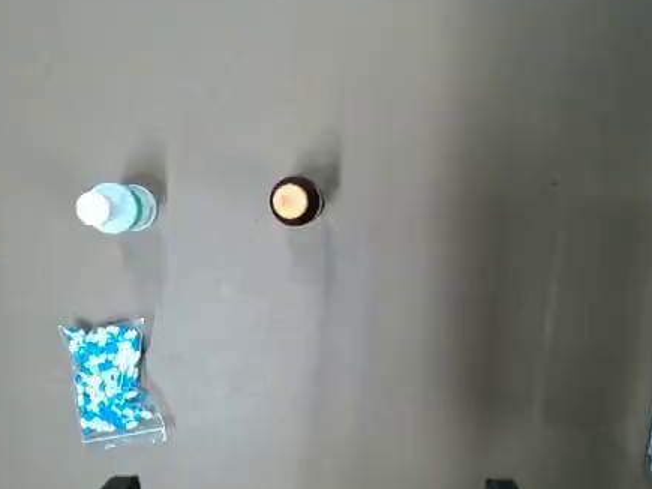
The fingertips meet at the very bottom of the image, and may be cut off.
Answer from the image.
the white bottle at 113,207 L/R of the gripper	left
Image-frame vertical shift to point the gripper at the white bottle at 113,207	up
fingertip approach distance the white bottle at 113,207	0.360 meters
